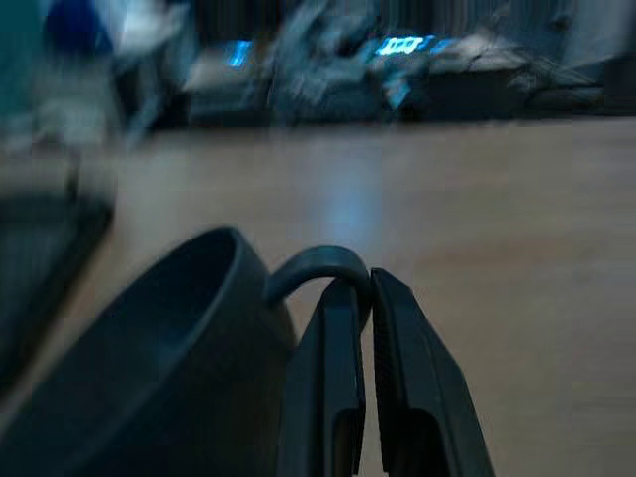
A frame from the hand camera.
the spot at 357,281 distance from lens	10 centimeters
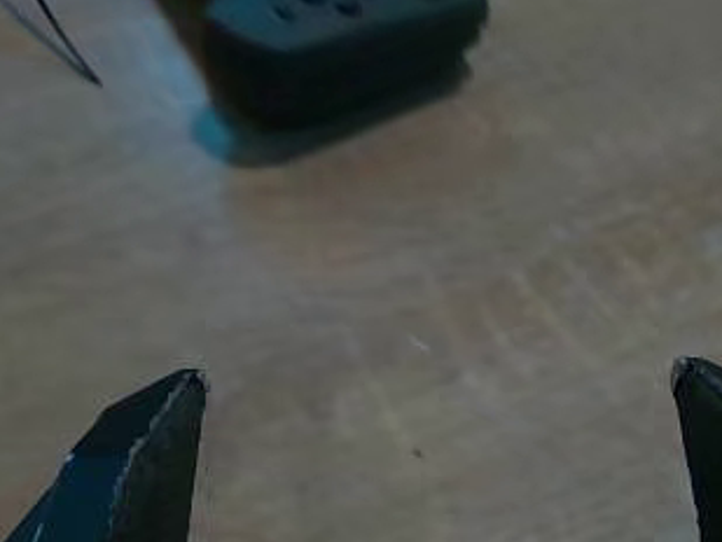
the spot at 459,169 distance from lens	28 centimeters
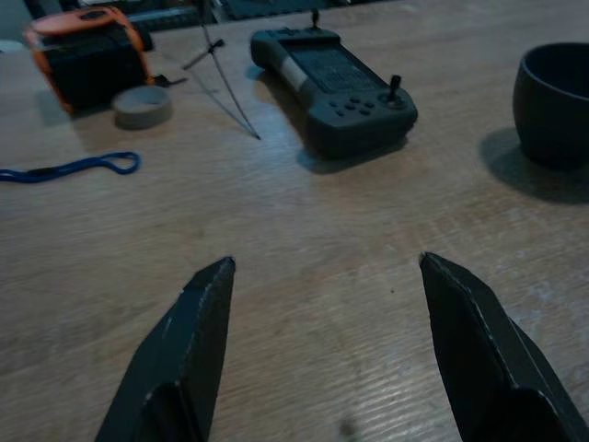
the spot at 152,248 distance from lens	23 centimeters
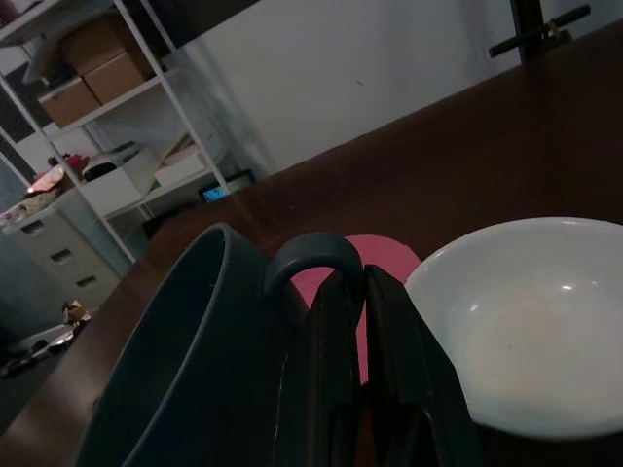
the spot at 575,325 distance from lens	23 centimeters
